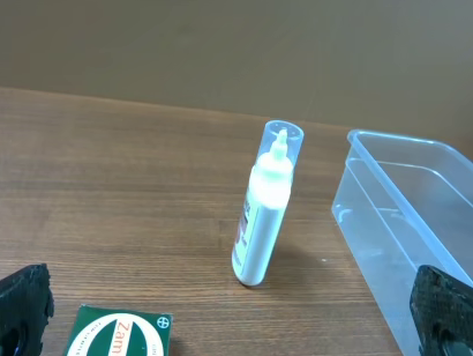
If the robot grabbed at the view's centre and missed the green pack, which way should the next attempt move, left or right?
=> left
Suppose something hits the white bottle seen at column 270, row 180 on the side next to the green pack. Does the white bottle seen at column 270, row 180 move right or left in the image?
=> right
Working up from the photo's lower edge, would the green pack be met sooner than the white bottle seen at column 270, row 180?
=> yes
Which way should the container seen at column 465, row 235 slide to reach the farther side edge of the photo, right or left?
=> left
